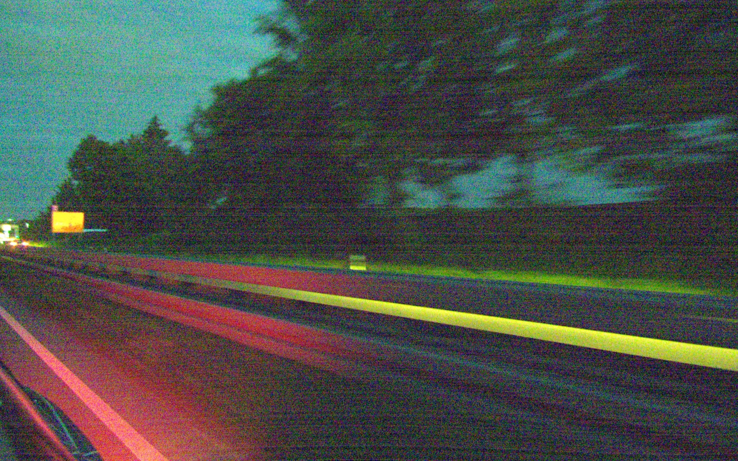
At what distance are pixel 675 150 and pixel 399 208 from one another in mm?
11016

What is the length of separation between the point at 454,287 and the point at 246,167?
2084 centimetres

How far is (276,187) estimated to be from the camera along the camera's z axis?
29161 millimetres

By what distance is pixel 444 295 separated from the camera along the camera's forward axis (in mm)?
11334

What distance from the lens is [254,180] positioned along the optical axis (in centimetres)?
2694

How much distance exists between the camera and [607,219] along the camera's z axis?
638 inches

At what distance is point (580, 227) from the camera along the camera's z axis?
16.4 metres

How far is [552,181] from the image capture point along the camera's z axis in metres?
15.9

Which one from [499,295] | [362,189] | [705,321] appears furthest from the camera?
[362,189]

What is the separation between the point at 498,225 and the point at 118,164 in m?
46.8

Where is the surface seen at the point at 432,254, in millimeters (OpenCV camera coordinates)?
(3390, 1201, 18615)

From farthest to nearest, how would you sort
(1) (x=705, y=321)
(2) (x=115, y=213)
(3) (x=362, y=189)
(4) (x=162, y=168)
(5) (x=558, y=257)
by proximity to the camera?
(2) (x=115, y=213), (4) (x=162, y=168), (3) (x=362, y=189), (5) (x=558, y=257), (1) (x=705, y=321)

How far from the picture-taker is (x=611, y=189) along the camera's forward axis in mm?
15352

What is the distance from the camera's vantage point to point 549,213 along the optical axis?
15868mm

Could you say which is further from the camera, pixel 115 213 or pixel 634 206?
pixel 115 213

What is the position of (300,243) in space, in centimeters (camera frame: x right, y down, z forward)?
(-444, 99, 2707)

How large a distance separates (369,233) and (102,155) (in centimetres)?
4353

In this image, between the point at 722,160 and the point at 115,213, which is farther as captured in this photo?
the point at 115,213

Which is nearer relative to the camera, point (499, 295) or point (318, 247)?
point (499, 295)

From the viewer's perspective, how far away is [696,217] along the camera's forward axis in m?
12.6

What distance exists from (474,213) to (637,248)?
21.7 ft

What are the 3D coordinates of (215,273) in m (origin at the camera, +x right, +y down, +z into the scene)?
(-7.24, 2.11, 18.83)

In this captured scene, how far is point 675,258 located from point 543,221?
4476 millimetres
